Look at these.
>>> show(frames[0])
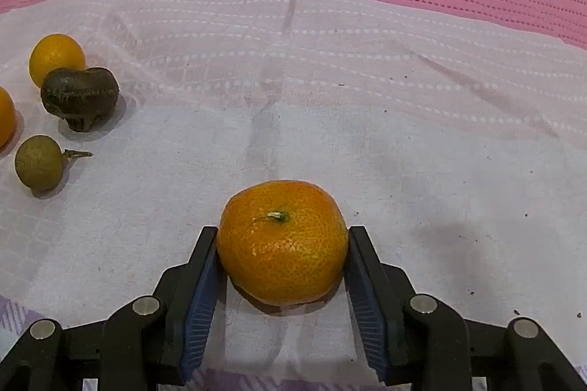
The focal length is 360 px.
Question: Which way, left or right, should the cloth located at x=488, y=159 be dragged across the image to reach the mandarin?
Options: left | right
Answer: left

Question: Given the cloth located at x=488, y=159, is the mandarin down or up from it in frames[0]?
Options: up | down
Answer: down

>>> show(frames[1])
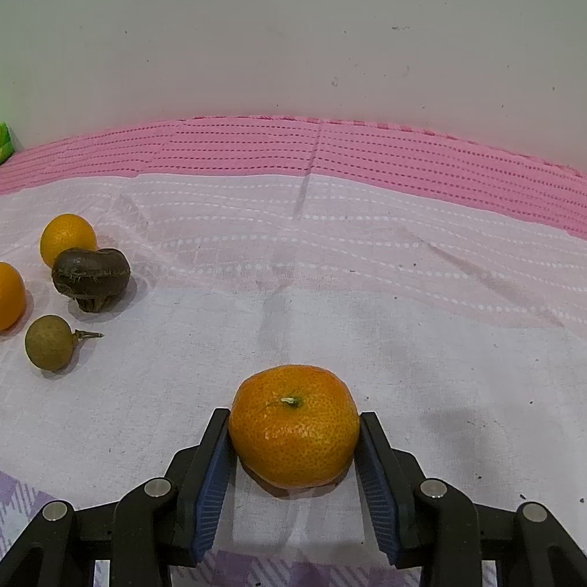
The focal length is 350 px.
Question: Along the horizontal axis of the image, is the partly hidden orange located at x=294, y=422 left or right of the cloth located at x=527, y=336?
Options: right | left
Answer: left

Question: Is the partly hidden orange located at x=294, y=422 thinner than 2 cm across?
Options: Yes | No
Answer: No

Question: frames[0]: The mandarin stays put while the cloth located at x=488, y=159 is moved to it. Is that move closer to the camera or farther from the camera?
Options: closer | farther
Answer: closer

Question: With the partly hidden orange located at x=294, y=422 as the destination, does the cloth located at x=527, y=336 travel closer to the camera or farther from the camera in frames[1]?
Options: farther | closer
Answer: closer

